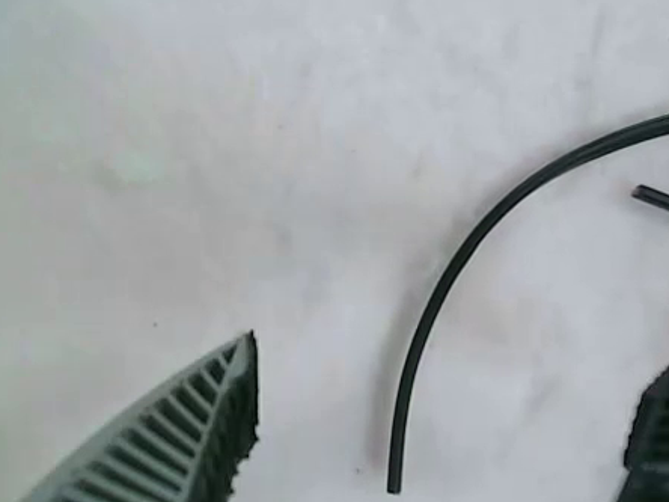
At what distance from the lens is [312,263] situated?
0.161m

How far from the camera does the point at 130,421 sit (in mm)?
98

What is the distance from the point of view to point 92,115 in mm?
161

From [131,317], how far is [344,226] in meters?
0.055

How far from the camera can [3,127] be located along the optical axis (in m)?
0.161

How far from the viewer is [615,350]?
6.35 inches

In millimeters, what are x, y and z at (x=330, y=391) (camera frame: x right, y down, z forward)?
(-1, 33, 161)

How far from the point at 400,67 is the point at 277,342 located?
0.071 m

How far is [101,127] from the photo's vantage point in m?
0.161

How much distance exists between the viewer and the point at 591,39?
16.1 cm

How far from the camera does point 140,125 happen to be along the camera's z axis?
16.1 cm

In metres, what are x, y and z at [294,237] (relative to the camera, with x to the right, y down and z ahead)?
(-0.009, -0.003, 0.161)

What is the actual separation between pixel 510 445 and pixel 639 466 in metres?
0.066

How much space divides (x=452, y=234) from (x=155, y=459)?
0.300 feet

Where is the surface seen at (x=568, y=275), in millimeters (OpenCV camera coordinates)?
(54, 6, 161)

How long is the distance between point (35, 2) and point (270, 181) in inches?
2.84

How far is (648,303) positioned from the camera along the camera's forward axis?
161 millimetres
